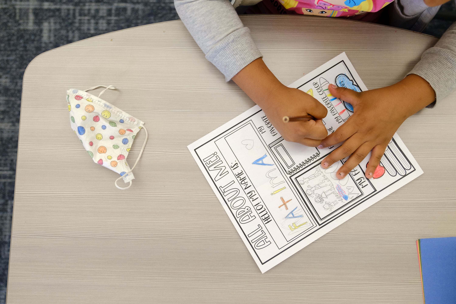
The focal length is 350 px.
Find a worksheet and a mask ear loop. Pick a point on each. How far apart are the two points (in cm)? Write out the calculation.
Worksheet: at (294, 173), depth ≈ 52.2 cm
Mask ear loop: at (135, 162), depth ≈ 52.6 cm
Gap in the image plane ≈ 23.8 cm
Depth gap = 52.6 − 52.2 = 0.4 cm
Straight-line distance = √(gap in the image plane² + depth gap²) = √(23.8² + 0.4²) = 23.8 cm
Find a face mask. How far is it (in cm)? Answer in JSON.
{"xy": [105, 131], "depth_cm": 53.7}
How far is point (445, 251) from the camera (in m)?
0.514
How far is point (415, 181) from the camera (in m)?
0.522
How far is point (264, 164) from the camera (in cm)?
52.3
